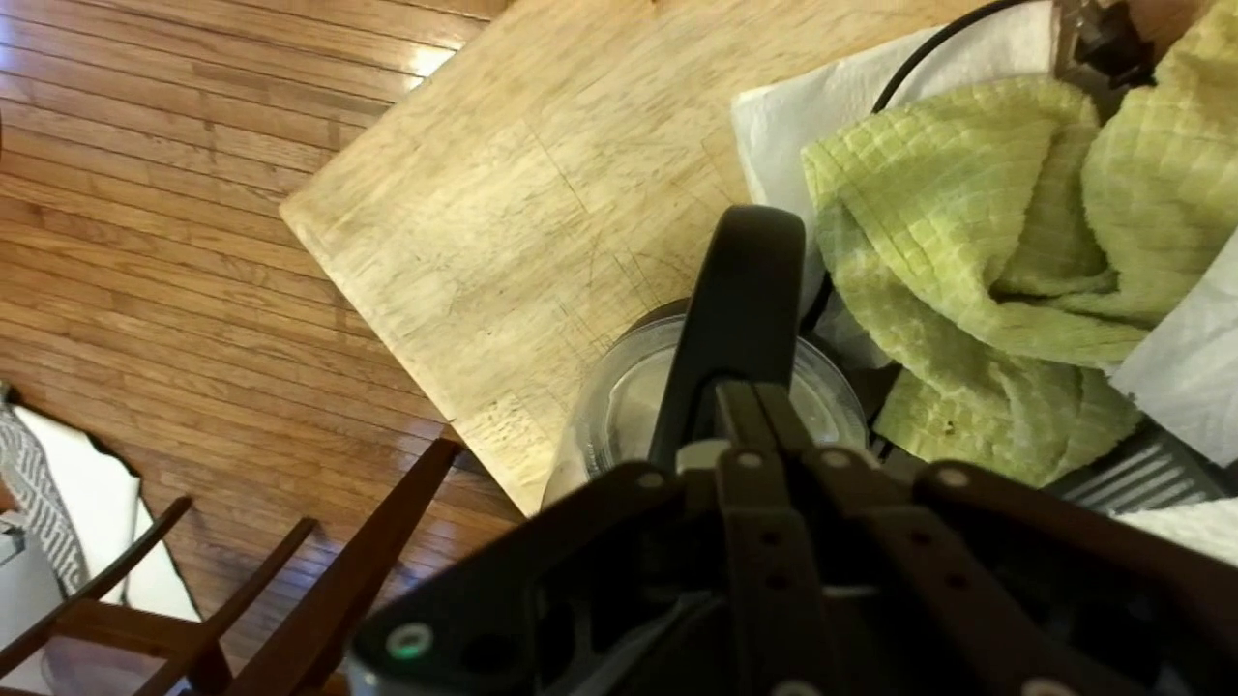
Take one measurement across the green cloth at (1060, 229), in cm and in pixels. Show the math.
True size ≈ 16.4 cm
Edge pixels: (1011, 79), (1128, 432)
Size in the image = √((1128 − 1011)² + (432 − 79)²) = 372 px
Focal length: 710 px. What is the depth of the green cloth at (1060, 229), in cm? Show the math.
Distance = focal length × true size / size in the image = 710 × 16.4 / 372 = 31.3 cm
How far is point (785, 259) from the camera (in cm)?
25.3
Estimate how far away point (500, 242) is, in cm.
41.4
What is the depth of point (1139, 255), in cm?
27.5
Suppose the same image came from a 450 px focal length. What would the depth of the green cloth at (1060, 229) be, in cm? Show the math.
Distance = focal length × true size / size in the image = 450 × 16.4 / 372 = 19.8 cm
